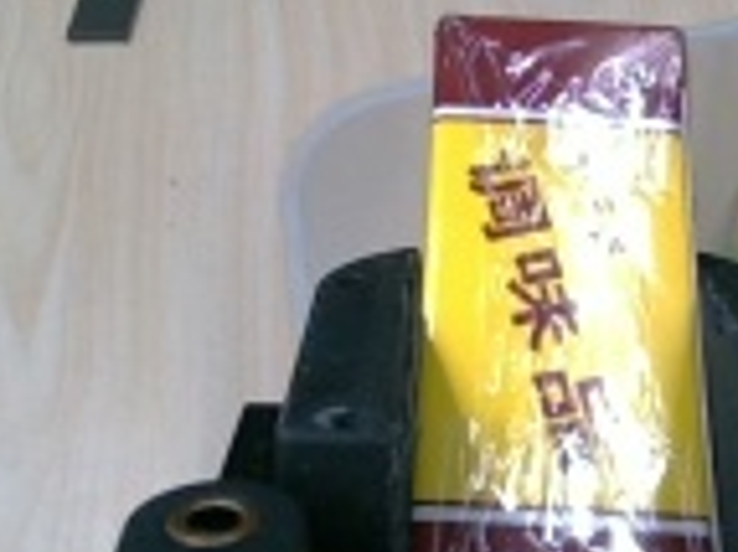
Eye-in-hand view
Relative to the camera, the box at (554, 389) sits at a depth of 84 millimetres.
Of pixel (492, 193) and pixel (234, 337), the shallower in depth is pixel (492, 193).
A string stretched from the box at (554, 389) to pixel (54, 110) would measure 309 millimetres.
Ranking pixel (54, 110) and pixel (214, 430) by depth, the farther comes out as pixel (54, 110).
